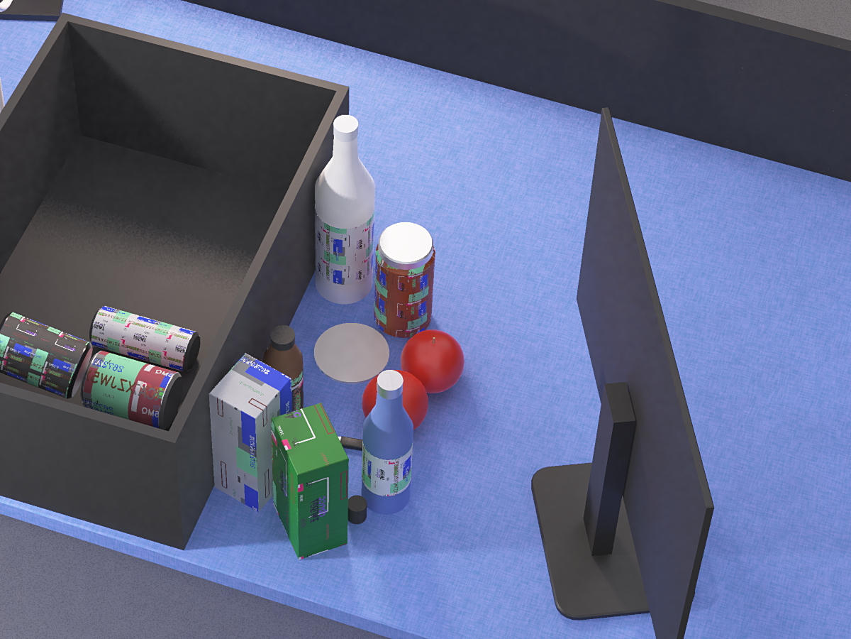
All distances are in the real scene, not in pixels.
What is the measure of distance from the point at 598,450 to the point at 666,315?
1.333 feet

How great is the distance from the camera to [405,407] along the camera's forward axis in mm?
2857

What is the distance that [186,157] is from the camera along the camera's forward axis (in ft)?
10.417

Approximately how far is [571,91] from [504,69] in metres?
0.100

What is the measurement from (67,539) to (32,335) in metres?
0.885

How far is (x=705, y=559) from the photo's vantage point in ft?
9.221

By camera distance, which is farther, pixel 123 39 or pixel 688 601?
pixel 123 39

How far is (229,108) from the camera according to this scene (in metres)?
3.070

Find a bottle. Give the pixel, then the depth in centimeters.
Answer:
(387, 449), 272.8 centimeters

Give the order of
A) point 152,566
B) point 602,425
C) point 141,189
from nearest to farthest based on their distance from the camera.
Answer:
point 602,425 → point 141,189 → point 152,566

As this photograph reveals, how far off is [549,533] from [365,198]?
0.477 metres

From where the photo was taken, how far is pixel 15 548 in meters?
3.608

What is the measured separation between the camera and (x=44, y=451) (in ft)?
8.936

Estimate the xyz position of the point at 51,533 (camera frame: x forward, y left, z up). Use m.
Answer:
(3.628, 0.586, -0.335)

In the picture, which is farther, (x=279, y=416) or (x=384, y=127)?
(x=384, y=127)

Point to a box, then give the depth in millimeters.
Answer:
[247, 429], 2708 millimeters

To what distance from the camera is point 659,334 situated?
2.432 metres

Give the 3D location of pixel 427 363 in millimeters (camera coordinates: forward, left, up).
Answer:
(2900, -3, -55)

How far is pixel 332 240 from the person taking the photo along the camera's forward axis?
2.946 meters
